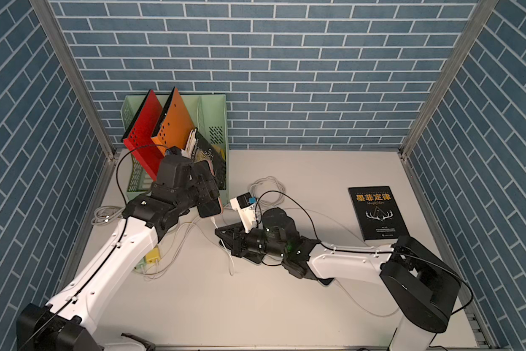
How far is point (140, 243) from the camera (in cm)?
50.8
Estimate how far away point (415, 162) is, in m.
1.221
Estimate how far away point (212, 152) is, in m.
1.038
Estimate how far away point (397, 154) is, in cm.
124.2
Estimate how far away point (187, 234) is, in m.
0.989
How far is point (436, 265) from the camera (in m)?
0.477
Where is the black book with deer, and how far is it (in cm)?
(379, 202), 106.2 cm
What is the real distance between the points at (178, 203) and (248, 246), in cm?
22.4
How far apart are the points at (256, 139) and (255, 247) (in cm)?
59.4
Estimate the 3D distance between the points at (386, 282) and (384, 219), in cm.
58.6
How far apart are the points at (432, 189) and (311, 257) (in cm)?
73.0
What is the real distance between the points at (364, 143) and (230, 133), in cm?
53.9
